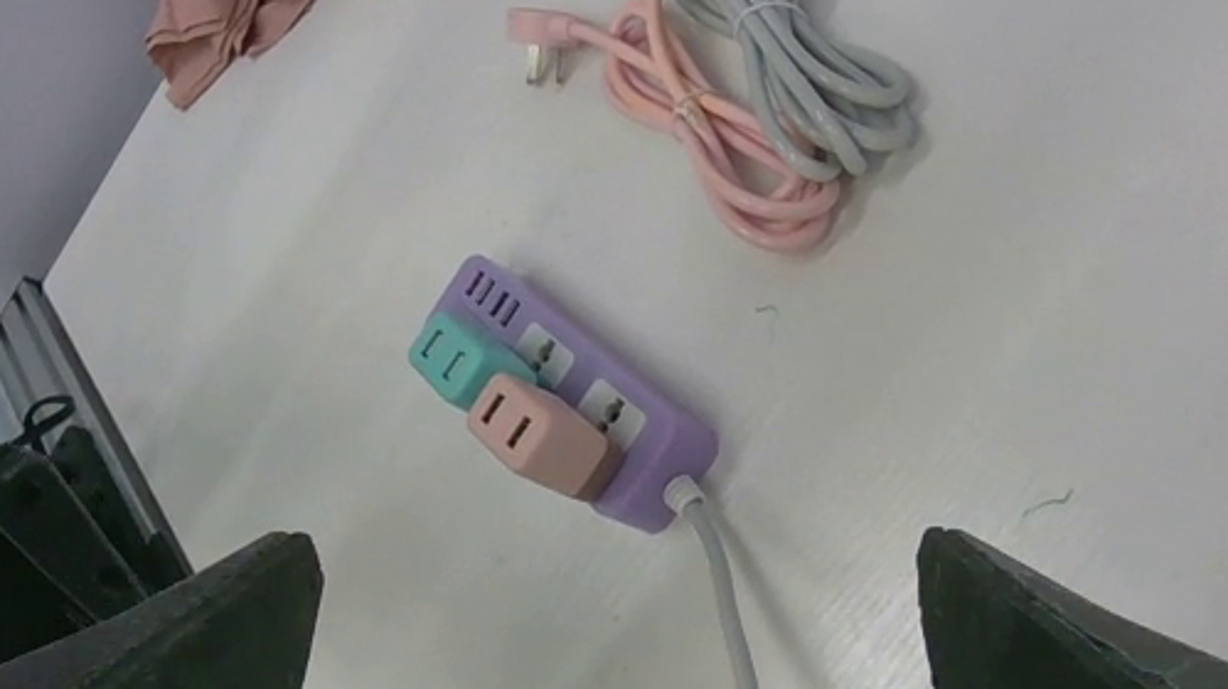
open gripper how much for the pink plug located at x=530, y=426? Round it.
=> 0.03 m.
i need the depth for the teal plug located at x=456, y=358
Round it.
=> 0.41 m.
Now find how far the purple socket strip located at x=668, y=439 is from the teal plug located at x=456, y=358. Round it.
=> 0.09 m.
